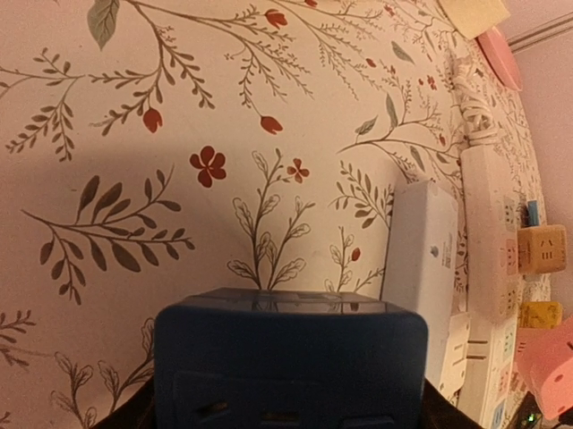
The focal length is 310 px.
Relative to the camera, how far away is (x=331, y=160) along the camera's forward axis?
163 millimetres

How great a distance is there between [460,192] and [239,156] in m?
0.21

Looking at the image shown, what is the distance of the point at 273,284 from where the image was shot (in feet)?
0.44

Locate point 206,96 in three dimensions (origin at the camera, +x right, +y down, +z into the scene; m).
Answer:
(-0.035, -0.052, 0.129)

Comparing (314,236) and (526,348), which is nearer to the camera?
(314,236)

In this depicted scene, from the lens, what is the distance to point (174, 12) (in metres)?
0.12

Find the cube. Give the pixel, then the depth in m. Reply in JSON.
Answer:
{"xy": [543, 249], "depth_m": 0.263}

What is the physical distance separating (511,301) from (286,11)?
31.1 cm

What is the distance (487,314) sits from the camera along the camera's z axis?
0.21m

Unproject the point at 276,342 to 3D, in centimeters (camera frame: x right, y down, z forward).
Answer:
(-0.1, 2.6, 5.6)

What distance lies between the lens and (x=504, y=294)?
8.53 inches

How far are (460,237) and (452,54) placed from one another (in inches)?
9.29

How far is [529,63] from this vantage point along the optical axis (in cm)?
52.6

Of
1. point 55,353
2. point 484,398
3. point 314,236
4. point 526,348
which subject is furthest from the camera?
point 526,348

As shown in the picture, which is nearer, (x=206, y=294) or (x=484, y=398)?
(x=206, y=294)

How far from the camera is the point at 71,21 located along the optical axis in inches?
3.78

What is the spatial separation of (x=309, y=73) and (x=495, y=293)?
22.4 cm

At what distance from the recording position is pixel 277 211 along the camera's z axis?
0.14 meters

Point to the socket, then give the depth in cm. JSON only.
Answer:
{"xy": [483, 206], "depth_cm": 22.5}
